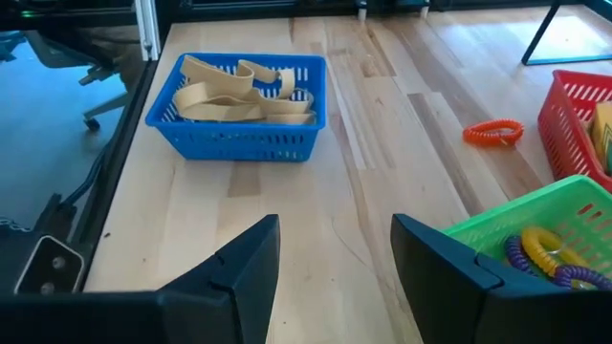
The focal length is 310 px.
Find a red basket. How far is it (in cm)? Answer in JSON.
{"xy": [579, 89], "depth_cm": 32.5}
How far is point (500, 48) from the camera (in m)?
0.461
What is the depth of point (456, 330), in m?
0.068
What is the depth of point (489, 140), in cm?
32.6
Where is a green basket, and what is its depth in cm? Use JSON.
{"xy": [568, 206], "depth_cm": 23.7}
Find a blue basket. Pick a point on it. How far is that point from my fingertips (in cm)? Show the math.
Where the fingertips would meet: pixel (342, 225), depth ≈ 10.9 cm
Blue basket: pixel (205, 139), depth ≈ 27.7 cm
Forward = object depth - fingertip depth = 27.7 - 10.9 = 16.8 cm
Right of the fingertips ≈ -10.7 cm
Down from the fingertips ≈ -4.8 cm
Total distance = √(forward² + right² + down²) = √(16.8² + (-10.7)² + (-4.8)²) = 20.5 cm
